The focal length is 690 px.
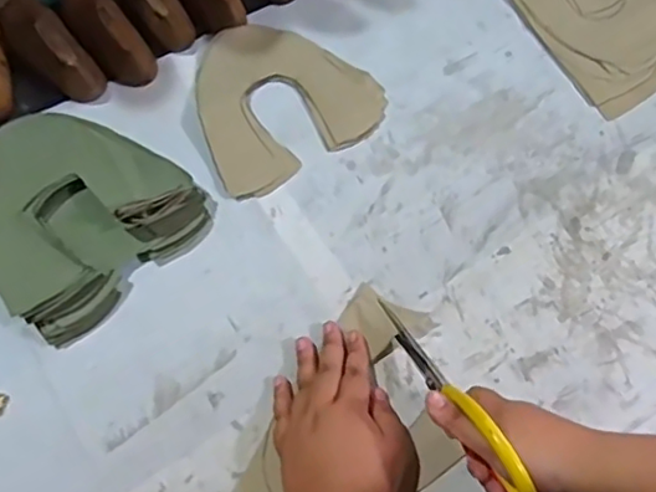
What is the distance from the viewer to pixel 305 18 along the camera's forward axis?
2.379 feet

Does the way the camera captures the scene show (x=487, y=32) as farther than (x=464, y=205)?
Yes

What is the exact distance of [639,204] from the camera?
62.1cm

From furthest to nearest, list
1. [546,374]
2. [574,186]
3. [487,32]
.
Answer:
[487,32] > [574,186] > [546,374]

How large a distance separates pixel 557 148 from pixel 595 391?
23.9cm

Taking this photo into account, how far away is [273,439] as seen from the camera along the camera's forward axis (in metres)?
0.567

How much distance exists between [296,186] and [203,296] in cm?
13.1

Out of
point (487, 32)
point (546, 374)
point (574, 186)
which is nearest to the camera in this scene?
point (546, 374)

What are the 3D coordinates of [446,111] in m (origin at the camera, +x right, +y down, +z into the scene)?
(0.122, -0.135, 0.682)

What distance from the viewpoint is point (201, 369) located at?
0.603 m

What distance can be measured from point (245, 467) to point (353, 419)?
0.106 metres

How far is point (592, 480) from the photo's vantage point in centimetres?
42.0

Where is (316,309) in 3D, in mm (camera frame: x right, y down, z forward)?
(-6, 56, 614)

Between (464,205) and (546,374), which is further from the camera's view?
(464,205)

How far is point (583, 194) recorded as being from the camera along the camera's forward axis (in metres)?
0.629

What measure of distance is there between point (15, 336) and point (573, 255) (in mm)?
486

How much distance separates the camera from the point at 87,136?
0.646m

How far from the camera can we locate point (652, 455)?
40.6 centimetres

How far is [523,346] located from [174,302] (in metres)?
0.304

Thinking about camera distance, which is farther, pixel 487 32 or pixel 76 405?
pixel 487 32

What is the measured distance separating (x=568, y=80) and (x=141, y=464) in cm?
52.7

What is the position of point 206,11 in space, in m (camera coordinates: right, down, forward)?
(-0.116, -0.235, 0.722)

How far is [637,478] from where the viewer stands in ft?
1.328
